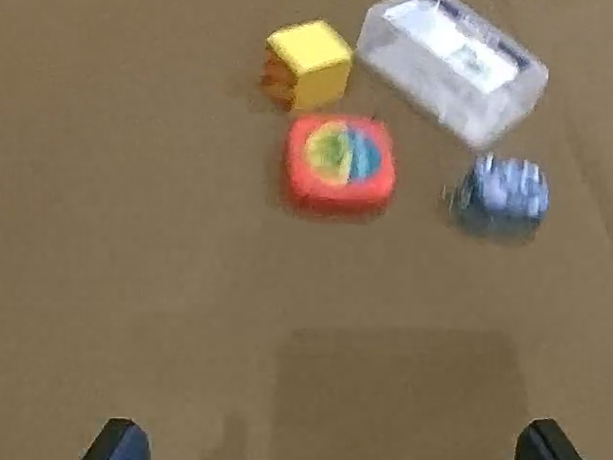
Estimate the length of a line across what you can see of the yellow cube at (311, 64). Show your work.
True span ≈ 4.2 cm
Edge pixels: (262, 75), (351, 56)
Apparent span = sqrt((351 - 262)^2 + (75 - 56)^2) = 91 px
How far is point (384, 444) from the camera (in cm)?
19.9
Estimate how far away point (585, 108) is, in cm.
32.2
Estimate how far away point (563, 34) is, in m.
0.362
